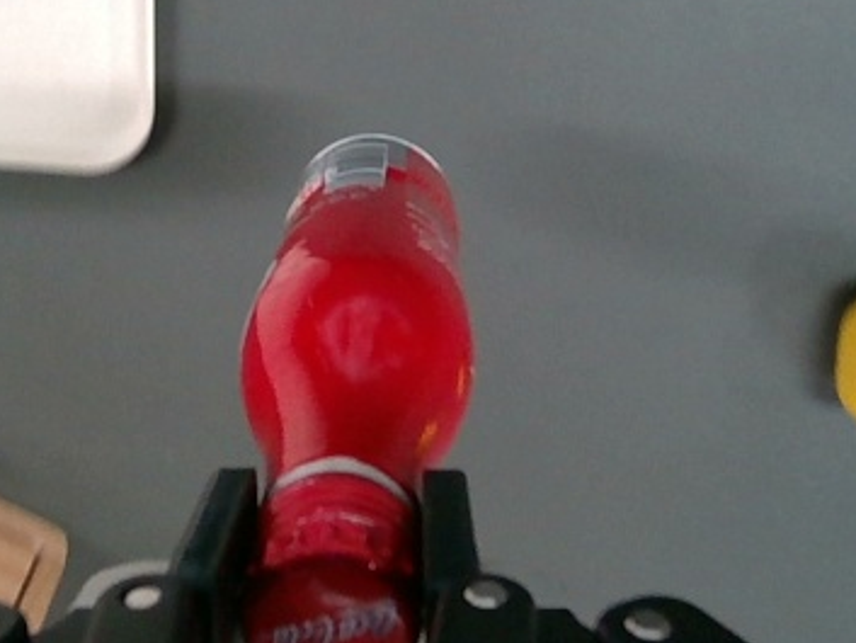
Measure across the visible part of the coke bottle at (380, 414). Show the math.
Real size ≈ 4.3 cm
Edges: (248, 414), (464, 414)
Size in the image = 464 − 248 = 216 px
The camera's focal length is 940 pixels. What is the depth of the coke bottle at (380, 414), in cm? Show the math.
Distance from the camera = focal length × real size / size in the image = 940 × 4.3 / 216 = 18.7 cm
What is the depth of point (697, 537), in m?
0.570
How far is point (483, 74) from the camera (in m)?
0.448
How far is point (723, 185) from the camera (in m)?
0.477
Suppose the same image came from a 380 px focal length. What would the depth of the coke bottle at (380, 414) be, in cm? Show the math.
Distance from the camera = focal length × real size / size in the image = 380 × 4.3 / 216 = 7.6 cm
